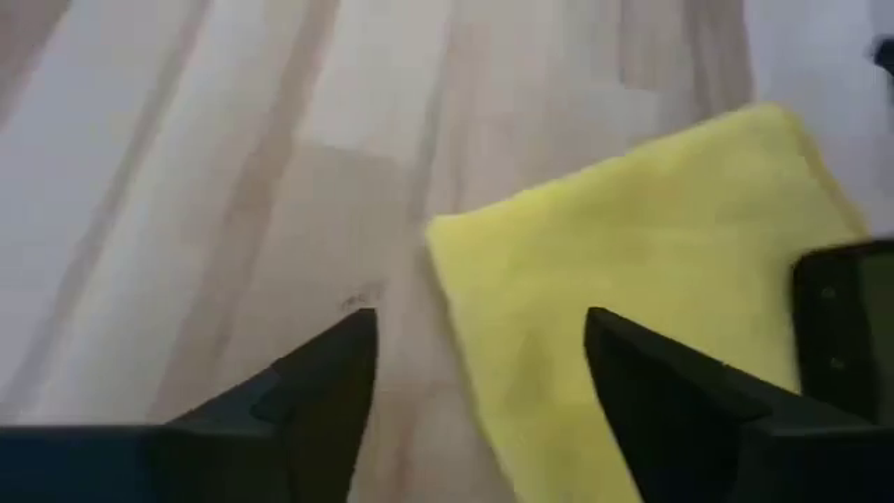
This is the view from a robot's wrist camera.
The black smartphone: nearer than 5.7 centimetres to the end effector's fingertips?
No
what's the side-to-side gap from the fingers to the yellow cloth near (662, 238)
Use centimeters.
Best guess: 6.8 centimetres to the right.
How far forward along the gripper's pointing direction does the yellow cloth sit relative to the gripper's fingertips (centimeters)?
Close to 5.9 centimetres.
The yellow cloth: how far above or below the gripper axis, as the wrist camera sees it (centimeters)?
0.3 centimetres up.
